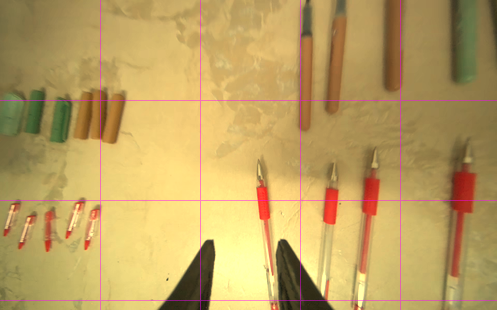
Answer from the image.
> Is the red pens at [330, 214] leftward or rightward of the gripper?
right
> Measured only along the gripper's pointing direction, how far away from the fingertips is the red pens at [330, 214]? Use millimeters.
55mm
